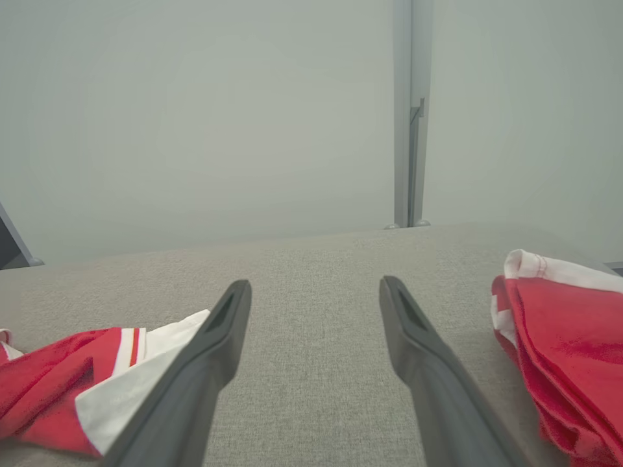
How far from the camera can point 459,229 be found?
1.413 ft

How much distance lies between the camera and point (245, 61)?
629 mm

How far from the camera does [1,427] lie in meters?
0.177

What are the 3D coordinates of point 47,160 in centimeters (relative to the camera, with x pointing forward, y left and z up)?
(72.4, 60.0, 16.6)

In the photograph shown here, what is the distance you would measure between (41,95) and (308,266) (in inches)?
27.87

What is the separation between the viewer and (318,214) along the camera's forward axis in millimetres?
755

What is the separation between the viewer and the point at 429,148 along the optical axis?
685 mm

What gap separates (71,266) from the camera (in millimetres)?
457

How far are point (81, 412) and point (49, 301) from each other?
249mm

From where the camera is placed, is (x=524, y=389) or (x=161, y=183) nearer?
(x=524, y=389)

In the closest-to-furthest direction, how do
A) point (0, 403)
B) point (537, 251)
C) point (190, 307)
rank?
point (0, 403) → point (190, 307) → point (537, 251)

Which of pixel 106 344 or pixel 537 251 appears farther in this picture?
pixel 537 251

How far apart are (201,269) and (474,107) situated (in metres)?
0.601

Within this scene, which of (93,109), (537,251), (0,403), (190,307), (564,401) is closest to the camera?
(564,401)

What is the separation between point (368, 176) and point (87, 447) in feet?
2.125

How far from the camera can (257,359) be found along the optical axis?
23.9cm

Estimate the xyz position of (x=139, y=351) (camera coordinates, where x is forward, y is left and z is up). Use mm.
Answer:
(213, 119, -81)

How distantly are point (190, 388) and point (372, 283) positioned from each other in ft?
0.886

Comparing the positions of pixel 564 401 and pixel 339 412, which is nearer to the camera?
pixel 564 401

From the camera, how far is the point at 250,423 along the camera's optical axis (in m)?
0.193

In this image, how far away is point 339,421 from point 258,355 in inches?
3.24

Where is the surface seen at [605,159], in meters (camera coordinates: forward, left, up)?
(0.682, -0.629, 0.158)

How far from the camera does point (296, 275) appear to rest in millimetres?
349
